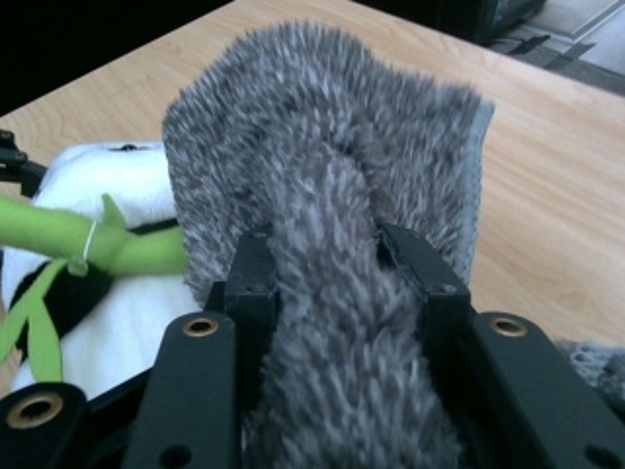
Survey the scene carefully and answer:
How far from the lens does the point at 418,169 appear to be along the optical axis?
5.13 inches

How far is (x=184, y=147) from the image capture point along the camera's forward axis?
133 millimetres

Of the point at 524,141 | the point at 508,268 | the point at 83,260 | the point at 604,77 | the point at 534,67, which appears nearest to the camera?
the point at 83,260

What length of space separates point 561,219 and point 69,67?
2.163 ft

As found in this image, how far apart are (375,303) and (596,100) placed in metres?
0.366

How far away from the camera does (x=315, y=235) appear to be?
8.2cm

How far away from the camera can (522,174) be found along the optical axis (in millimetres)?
306

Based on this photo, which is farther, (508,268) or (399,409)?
(508,268)

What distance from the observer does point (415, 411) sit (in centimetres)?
6.3

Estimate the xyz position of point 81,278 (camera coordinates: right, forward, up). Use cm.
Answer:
(-8.4, 15.0, -1.6)

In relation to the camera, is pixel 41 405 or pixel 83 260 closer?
pixel 41 405

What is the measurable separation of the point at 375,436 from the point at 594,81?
5.425ft

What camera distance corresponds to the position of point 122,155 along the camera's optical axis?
0.654 feet

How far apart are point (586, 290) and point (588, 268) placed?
0.051ft

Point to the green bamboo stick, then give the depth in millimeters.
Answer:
(75,239), 150 millimeters

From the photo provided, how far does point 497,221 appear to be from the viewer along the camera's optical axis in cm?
28.3

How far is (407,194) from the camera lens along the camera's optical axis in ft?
0.402

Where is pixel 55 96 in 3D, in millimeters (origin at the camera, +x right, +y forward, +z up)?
(-285, 456, 153)
